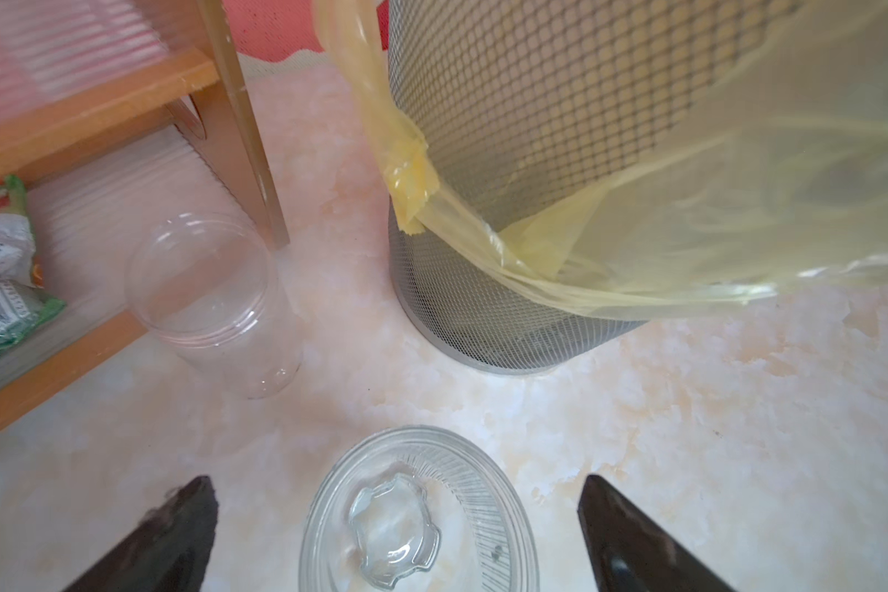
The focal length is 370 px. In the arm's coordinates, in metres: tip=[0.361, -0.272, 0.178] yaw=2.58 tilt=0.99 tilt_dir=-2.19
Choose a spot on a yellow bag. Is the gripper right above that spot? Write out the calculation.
Yellow bag: pixel (662, 245)
Going straight down, the gripper lands at: (377, 503)
Error right in the image: about 0.056 m
Error up in the image: about 0.046 m
Image right, in the arm's axes = (cos(yaw), sin(yaw)) = (cos(2.58), sin(2.58)) = (-0.846, 0.533)
Image up, in the arm's axes = (-sin(yaw), cos(yaw)) = (-0.533, -0.846)
Move = error right * image right + error up * image up = 0.056 * (-0.846, 0.533) + 0.046 * (-0.533, -0.846) = (-0.072, -0.009) m
Target = tip + move = (0.361, -0.272) + (-0.072, -0.009) = (0.289, -0.281) m
Distance to move = sqrt((-0.072)^2 + (-0.009)^2) = 0.073 m
Lined up (within 0.02 m)? 0.073 >= 0.02, so no
